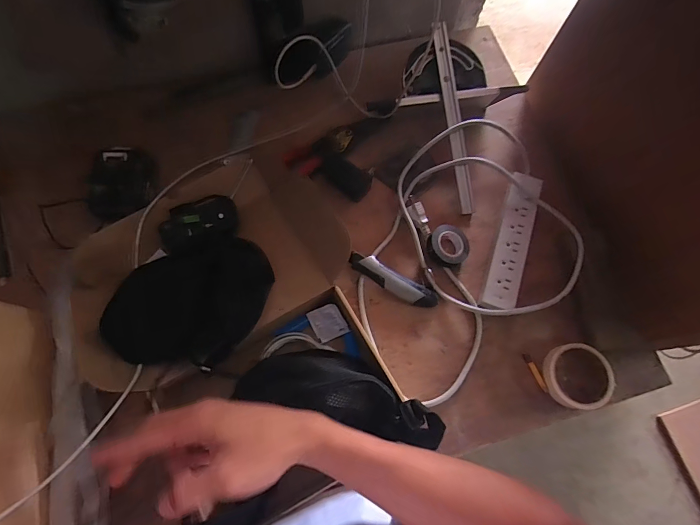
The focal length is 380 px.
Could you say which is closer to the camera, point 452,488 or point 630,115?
point 452,488

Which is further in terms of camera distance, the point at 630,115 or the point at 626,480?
the point at 626,480

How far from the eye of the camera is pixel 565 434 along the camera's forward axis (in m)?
1.279

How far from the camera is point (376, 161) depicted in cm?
68.9

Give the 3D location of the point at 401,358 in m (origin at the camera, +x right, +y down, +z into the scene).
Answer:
(0.075, 0.140, 0.560)

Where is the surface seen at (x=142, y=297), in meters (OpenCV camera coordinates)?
(-0.243, 0.041, 0.451)

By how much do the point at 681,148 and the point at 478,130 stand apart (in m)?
0.282

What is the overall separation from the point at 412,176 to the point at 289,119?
9.58 inches

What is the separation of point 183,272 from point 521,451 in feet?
4.116

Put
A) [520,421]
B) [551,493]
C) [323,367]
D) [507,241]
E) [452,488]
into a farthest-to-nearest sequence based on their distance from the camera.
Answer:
[551,493]
[507,241]
[520,421]
[323,367]
[452,488]

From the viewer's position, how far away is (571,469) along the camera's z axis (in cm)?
126.4

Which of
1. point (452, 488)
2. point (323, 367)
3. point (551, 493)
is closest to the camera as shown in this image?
point (452, 488)

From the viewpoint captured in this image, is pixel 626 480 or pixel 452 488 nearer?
pixel 452 488

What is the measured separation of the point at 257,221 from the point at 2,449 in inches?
15.34

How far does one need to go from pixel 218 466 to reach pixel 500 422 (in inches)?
16.23

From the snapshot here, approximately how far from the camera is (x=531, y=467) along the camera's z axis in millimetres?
1251

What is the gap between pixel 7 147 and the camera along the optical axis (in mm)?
587

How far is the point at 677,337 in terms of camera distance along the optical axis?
2.490ft

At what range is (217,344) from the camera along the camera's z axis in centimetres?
46.0

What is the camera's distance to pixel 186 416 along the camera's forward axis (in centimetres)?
31.4

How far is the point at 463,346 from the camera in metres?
0.573

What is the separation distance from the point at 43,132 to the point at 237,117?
30.3cm

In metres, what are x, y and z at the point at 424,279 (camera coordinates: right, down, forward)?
(0.114, 0.026, 0.592)
